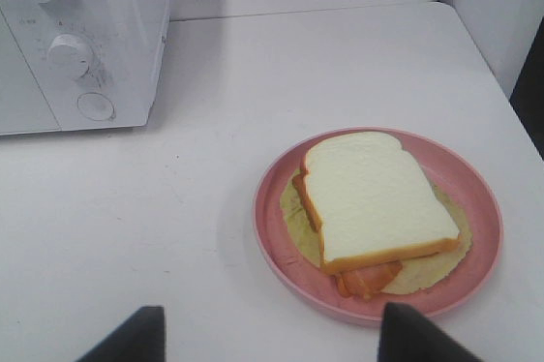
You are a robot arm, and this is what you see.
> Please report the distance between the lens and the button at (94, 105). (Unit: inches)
19.6
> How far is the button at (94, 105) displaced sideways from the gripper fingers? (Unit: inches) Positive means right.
-6.8
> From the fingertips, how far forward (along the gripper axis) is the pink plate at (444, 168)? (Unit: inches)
13.2
